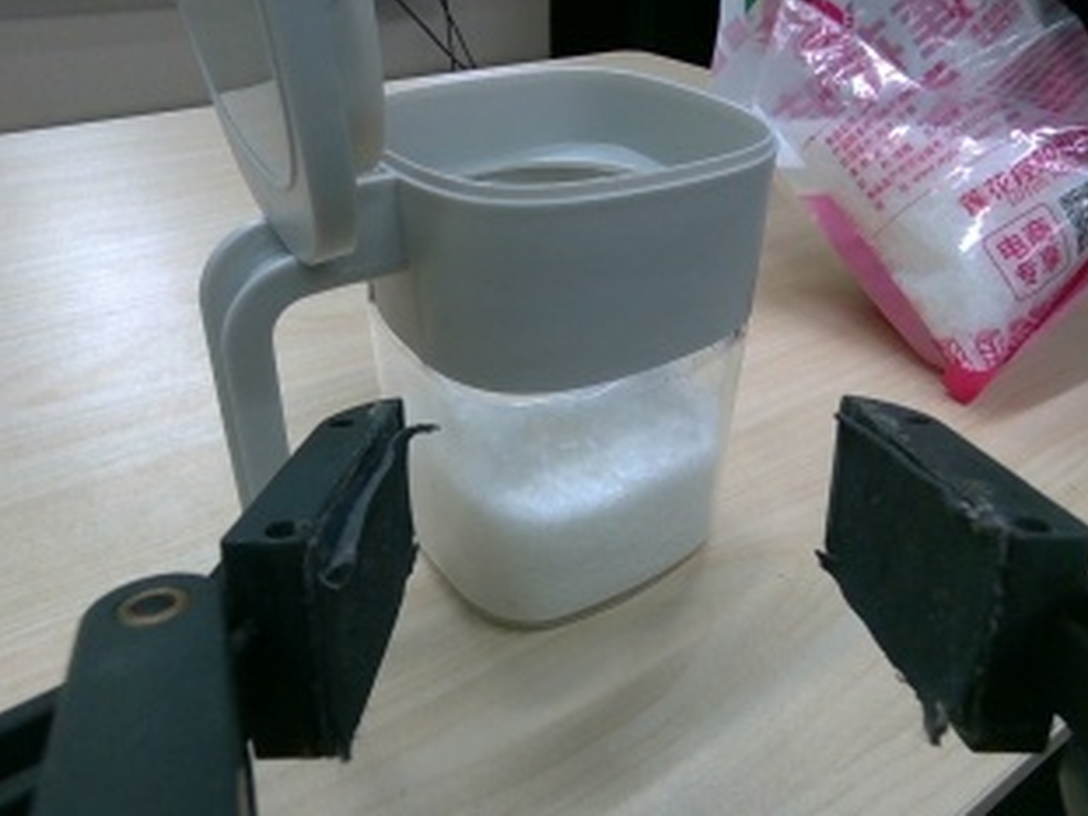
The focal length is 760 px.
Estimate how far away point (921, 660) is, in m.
0.081
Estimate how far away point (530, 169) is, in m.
0.178
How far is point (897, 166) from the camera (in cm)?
26.7
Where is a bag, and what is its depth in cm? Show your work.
Pixel: (974, 176)
Opposite edges: (815, 217), (1075, 22)
Size in the image = √((1075 − 815)² + (217 − 22)²) = 325 px
Real size ≈ 12.0 cm
Distance from the camera = focal length × real size ÷ size in the image = 760 × 12.0 ÷ 325 = 28.1 cm
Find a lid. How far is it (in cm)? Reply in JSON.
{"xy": [281, 29], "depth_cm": 8.4}
